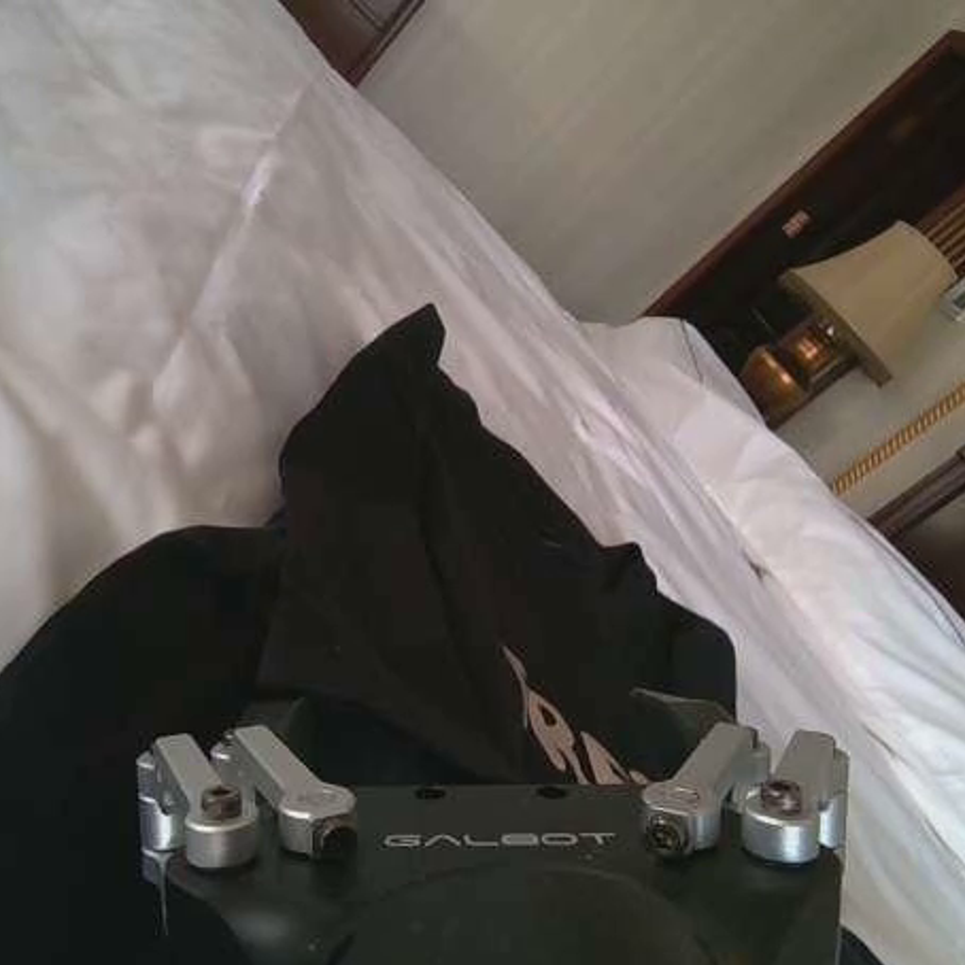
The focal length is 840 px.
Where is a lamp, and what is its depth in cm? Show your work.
Location: (876, 292)
Edges: (834, 329), (925, 240)
Apparent span = sqrt((925 - 834)**2 + (329 - 240)**2) = 127 px
Actual span ~ 33.5 cm
Distance from the camera = focal length * actual span / apparent span = 840 * 33.5 / 127 = 221.6 cm
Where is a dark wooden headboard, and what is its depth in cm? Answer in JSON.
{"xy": [351, 32], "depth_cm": 255.4}
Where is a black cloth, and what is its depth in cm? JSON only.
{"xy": [305, 604], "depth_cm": 24.1}
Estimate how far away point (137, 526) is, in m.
0.234
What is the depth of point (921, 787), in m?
0.744
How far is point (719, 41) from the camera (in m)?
3.093
